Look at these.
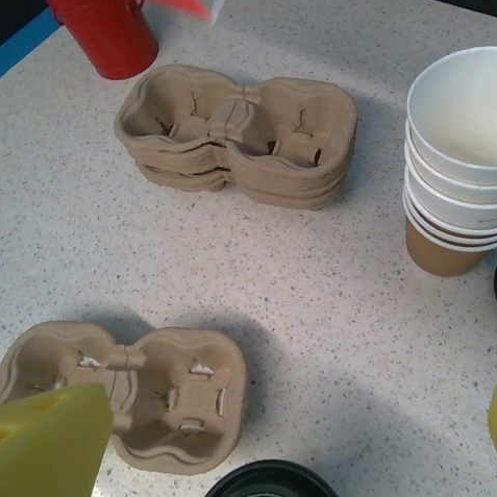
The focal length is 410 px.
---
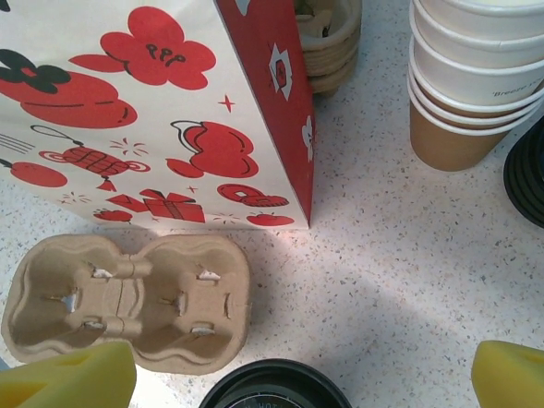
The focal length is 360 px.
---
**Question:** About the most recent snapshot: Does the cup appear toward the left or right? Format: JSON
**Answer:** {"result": "right"}

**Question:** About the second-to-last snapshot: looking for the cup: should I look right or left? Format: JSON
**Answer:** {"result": "right"}

